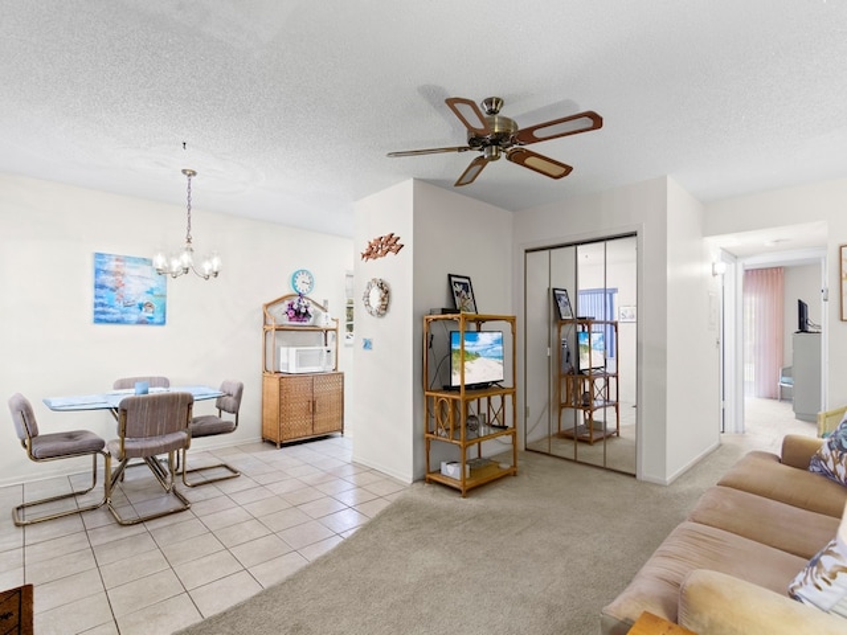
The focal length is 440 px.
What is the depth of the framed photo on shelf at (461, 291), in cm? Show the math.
Opposite edges: (458, 274), (467, 313)
True span ≈ 37.4 cm
Span in the image = √((467 - 458)² + (313 - 274)²) = 40 px
Depth = focal length · true span / span in the image = 440 · 37.4 / 40 = 411.4 cm
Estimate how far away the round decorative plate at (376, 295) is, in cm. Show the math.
Opposite edges: (376, 278), (376, 317)
True span ≈ 37.1 cm
Span in the image = 317 - 278 = 39 px
Depth = focal length · true span / span in the image = 440 · 37.1 / 39 = 418.6 cm
